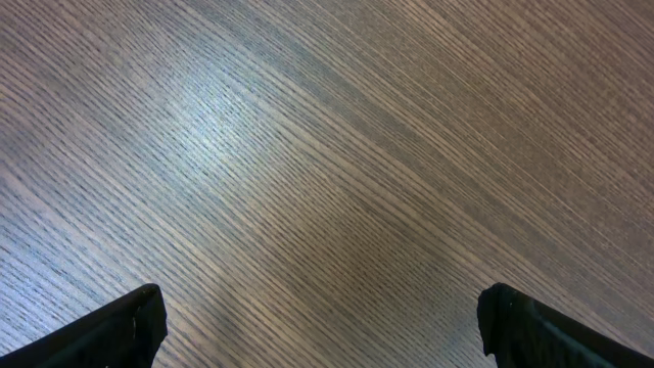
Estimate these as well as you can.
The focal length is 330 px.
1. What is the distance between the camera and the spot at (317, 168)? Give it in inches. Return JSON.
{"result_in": 6.0}
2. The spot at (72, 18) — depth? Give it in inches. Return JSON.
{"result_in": 5.6}
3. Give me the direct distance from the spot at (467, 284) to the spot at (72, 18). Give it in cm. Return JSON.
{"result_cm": 21.5}
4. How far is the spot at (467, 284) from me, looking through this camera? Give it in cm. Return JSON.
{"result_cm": 15.7}
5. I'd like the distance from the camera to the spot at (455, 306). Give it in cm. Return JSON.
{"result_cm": 15.6}
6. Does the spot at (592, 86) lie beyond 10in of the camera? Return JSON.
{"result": false}
